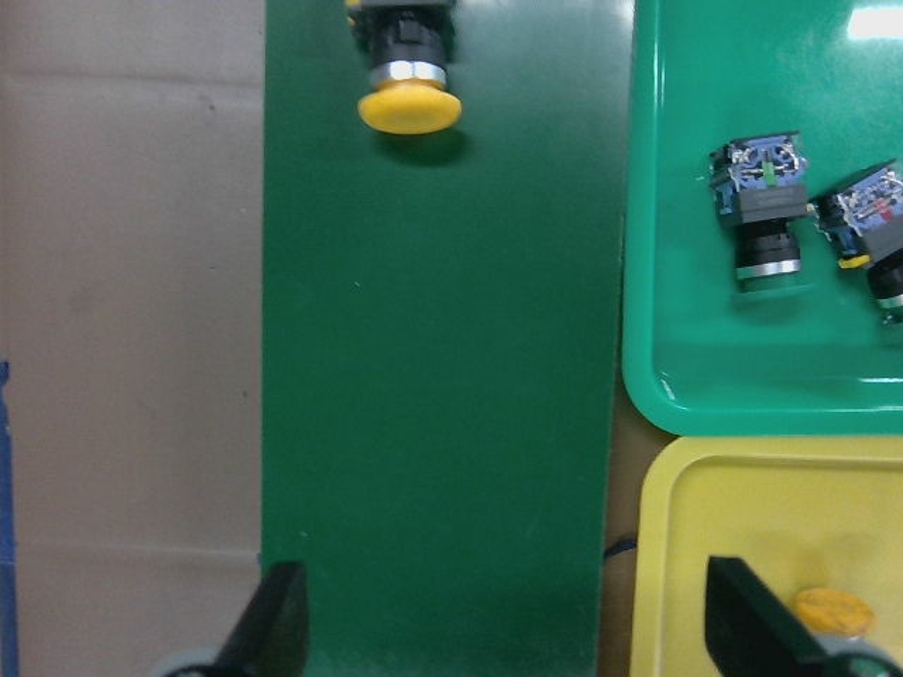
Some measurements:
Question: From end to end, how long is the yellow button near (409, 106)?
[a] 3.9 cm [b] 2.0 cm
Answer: a

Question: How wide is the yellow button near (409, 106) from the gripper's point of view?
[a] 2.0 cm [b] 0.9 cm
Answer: a

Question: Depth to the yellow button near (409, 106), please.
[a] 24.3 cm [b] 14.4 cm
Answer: a

